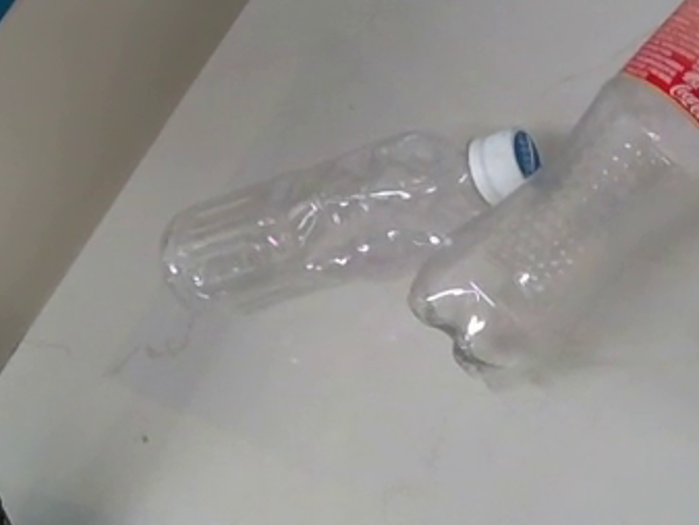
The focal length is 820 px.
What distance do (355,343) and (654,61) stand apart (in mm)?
194

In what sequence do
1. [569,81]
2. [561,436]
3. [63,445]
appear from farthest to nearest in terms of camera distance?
[63,445], [569,81], [561,436]

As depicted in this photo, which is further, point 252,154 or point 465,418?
point 252,154

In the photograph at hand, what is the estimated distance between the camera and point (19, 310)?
726 mm

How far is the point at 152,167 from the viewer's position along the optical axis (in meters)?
0.652

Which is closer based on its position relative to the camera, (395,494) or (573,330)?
(573,330)

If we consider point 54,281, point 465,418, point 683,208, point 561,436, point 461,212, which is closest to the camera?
point 683,208

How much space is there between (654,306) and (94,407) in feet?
1.218

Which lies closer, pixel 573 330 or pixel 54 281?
pixel 573 330

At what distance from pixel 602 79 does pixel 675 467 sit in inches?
7.39

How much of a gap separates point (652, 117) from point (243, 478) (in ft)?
0.847

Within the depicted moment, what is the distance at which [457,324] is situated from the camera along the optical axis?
0.286 m

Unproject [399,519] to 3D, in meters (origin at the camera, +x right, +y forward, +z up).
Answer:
(0.021, 0.333, -0.105)

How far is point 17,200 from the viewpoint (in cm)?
70.0

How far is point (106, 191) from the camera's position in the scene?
742 mm

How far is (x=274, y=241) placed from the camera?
0.395 metres

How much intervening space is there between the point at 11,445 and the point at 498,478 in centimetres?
40.3

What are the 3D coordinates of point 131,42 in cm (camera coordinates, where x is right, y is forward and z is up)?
(-19.0, 72.0, 19.3)

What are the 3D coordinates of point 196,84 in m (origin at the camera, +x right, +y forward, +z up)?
(-0.125, 0.674, 0.147)

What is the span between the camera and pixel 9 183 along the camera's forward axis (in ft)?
2.274

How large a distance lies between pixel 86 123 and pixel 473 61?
0.401 m

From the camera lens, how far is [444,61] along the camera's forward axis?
1.524 ft

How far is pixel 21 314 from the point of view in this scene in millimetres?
728
